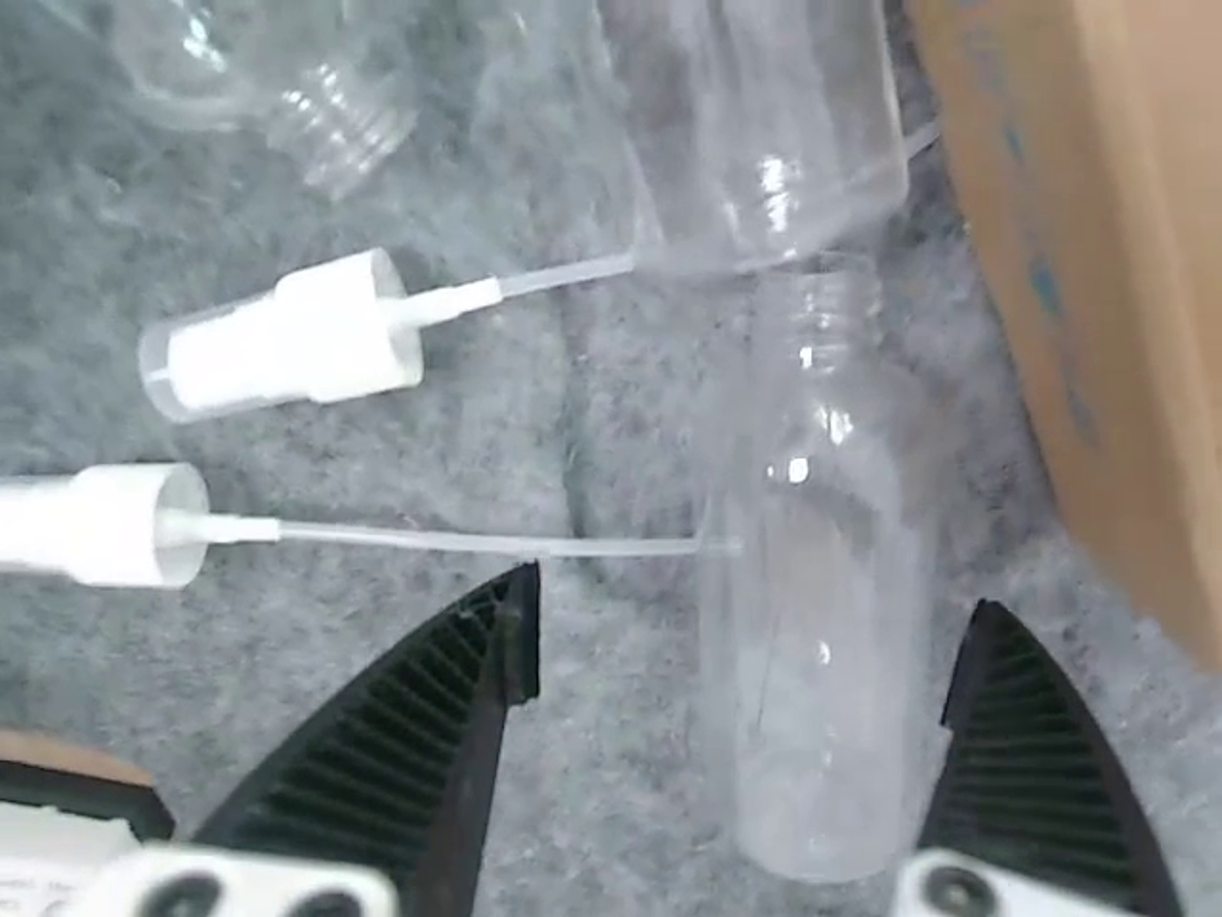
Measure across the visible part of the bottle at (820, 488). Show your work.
True size ≈ 12.2 cm
Edges: (806, 881), (829, 259)
Size in the image = √((829 − 806)² + (881 − 259)²) = 622 px
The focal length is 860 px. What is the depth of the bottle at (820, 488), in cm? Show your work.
Distance from the camera = focal length × true size / size in the image = 860 × 12.2 / 622 = 16.9 cm
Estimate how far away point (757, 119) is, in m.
0.14
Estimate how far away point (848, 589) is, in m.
0.16
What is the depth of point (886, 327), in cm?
15.8
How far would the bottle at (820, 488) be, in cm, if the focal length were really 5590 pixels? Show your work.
Distance from the camera = focal length × true size / size in the image = 5590 × 12.2 / 622 = 109.6 cm
